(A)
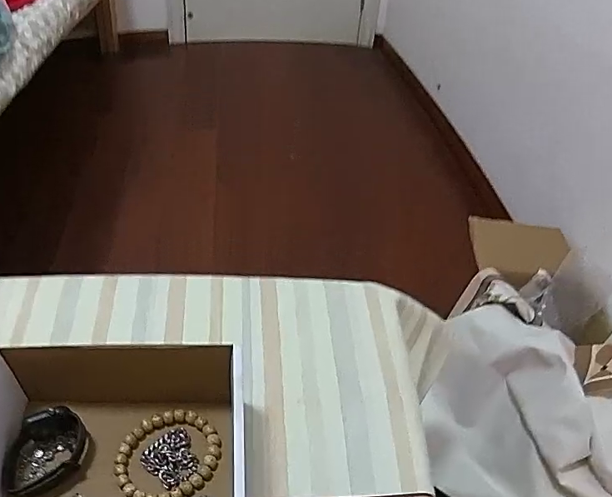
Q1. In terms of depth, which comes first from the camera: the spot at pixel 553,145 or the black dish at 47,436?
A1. The black dish at 47,436

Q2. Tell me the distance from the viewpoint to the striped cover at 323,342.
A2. 1.4 ft

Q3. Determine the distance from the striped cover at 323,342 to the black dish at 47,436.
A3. 0.8 ft

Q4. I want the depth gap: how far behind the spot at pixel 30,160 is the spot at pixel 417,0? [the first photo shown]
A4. 1.4 ft

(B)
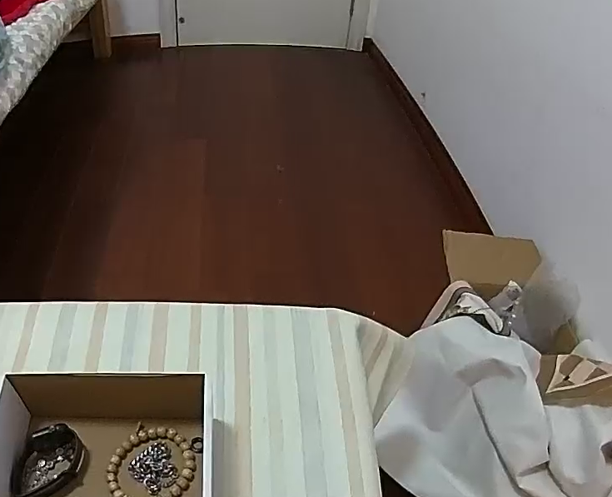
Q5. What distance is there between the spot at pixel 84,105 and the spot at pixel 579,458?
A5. 6.2 ft

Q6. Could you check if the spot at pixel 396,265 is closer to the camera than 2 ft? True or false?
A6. False

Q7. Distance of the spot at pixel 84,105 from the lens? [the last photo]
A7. 5.8 ft

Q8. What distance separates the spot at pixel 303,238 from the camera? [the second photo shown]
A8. 4.3 ft

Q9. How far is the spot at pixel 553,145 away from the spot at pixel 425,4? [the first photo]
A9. 3.2 ft

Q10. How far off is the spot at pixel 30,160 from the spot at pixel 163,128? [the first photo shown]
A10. 1.4 ft

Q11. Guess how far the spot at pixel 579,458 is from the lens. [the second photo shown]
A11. 2.1 ft

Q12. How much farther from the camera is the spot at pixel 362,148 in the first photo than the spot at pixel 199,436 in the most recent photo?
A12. 3.8 ft

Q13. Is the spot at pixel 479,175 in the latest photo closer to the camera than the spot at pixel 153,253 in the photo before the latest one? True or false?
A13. False

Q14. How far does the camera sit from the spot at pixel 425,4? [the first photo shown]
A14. 5.7 ft

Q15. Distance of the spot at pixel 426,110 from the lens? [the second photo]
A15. 5.8 ft

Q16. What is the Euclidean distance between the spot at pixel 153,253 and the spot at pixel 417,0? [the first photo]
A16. 4.8 ft

